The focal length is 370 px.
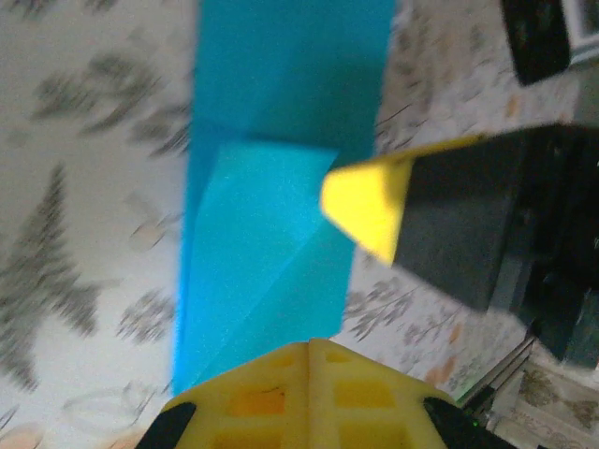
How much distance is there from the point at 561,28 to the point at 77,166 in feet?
0.508

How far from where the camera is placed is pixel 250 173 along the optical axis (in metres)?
0.134

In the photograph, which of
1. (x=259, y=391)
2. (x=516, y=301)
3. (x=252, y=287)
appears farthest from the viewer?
(x=252, y=287)

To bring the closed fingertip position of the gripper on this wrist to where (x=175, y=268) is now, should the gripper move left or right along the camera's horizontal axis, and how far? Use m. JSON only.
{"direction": "left", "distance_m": 0.044}

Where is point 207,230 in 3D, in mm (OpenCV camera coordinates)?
(-33, 2, 127)

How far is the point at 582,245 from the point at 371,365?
3.02 inches

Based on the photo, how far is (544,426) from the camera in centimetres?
62.9

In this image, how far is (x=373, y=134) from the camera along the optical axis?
7.03 inches

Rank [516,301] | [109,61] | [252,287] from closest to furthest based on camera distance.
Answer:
[109,61]
[516,301]
[252,287]

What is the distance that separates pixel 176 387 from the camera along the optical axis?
0.439 ft

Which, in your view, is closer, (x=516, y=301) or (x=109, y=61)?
(x=109, y=61)

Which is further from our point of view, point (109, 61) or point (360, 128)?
point (360, 128)

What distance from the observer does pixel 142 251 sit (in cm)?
11.2

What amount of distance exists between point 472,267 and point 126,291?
0.109 m

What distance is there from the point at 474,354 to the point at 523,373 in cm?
33.3

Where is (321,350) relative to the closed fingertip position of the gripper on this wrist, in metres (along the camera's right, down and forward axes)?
(0.003, -0.005, -0.010)

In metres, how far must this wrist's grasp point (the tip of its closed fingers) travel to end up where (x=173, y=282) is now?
0.056

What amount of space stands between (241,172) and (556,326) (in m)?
0.111

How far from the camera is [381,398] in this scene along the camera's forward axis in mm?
70

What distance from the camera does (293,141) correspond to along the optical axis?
144 millimetres

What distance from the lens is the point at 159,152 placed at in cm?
10.9

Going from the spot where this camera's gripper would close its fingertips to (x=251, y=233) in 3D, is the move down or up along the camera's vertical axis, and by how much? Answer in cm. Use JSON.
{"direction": "up", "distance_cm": 3.1}

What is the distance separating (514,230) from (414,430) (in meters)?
0.082

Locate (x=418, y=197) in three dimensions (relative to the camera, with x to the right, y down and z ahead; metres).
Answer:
(0.037, -0.009, 0.115)

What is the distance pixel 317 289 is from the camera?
17.7cm

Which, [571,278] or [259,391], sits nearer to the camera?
[259,391]

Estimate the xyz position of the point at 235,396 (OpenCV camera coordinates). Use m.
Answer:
(-0.013, 0.033, 0.070)
